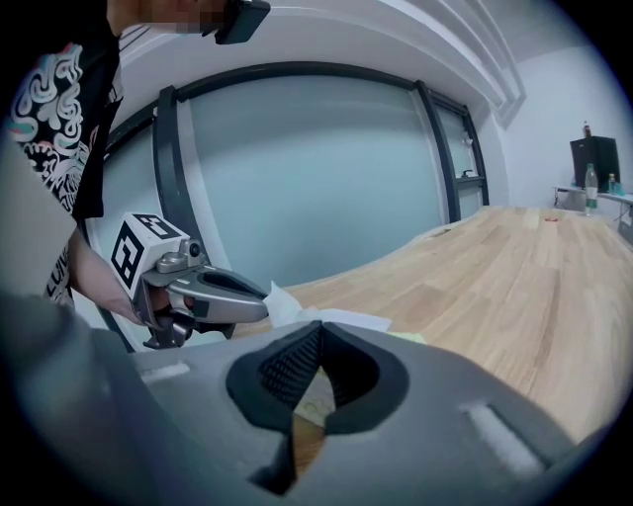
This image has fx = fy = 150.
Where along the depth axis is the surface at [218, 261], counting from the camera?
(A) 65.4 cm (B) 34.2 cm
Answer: A
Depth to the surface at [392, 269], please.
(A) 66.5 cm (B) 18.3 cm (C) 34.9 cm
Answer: C
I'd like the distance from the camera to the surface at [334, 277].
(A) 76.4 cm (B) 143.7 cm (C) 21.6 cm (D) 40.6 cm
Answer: D
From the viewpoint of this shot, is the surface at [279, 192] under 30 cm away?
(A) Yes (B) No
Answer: B
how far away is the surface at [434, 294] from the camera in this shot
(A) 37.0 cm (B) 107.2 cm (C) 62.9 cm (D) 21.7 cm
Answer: D
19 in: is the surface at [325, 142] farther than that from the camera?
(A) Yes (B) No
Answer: A
